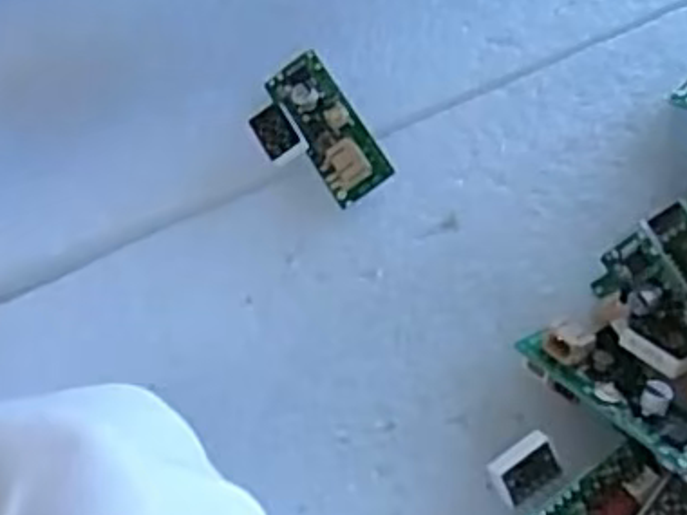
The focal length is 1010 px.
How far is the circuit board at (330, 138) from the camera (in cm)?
22.3
